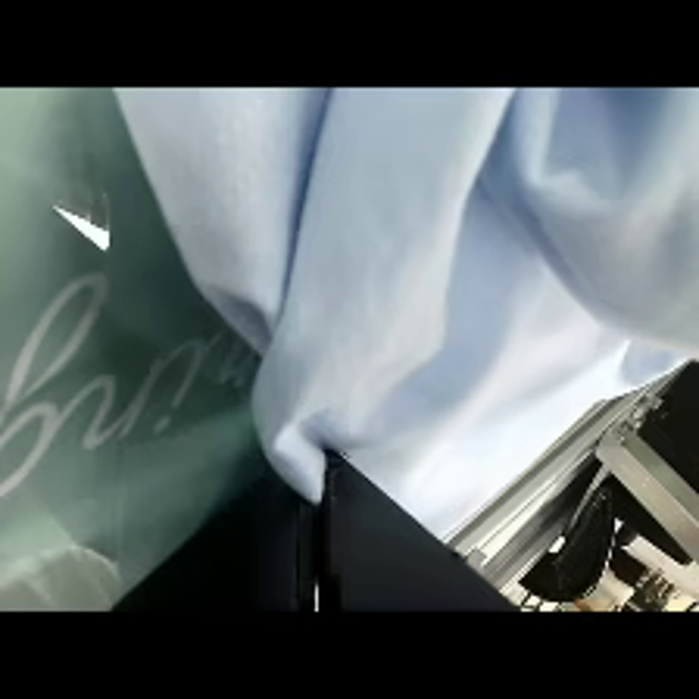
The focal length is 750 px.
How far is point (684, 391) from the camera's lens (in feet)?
1.58

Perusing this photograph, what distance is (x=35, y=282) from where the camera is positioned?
0.352ft

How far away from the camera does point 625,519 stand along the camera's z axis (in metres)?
0.51

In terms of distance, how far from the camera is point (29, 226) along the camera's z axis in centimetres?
10.2

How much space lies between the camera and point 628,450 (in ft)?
1.49

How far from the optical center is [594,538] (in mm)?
515
